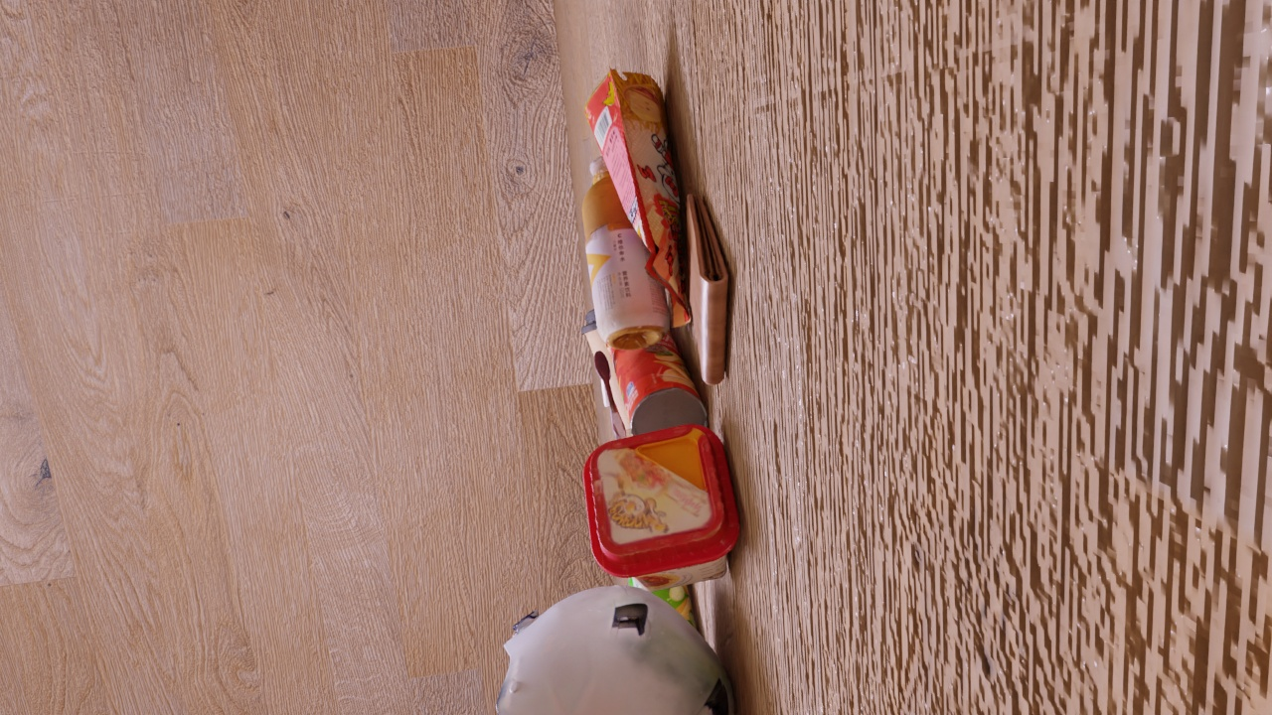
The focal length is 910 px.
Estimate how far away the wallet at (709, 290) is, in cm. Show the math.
Opposite edges: (703, 200), (712, 386)
Actual span parallel to the image plane ≈ 14.2 cm
Apparent span = √((712 - 703)² + (386 - 200)²) = 186 px
Depth = focal length · actual span / apparent span = 910 · 14.2 / 186 = 69.5 cm
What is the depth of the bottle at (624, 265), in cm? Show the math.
Opposite edges: (601, 160), (628, 350)
Actual span parallel to the image plane ≈ 18.1 cm
Apparent span = √((628 - 601)² + (350 - 160)²) = 192 px
Depth = focal length · actual span / apparent span = 910 · 18.1 / 192 = 85.8 cm
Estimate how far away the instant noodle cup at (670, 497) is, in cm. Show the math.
Opposite edges: (661, 430), (661, 589)
Actual span parallel to the image plane ≈ 13.1 cm
Apparent span = 589 - 430 = 159 px
Depth = focal length · actual span / apparent span = 910 · 13.1 / 159 = 75.0 cm
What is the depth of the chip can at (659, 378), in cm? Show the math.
Opposite edges: (667, 334), (695, 424)
Actual span parallel to the image plane ≈ 9.1 cm
Apparent span = √((695 - 667)² + (424 - 334)²) = 94 px
Depth = focal length · actual span / apparent span = 910 · 9.1 / 94 = 88.1 cm
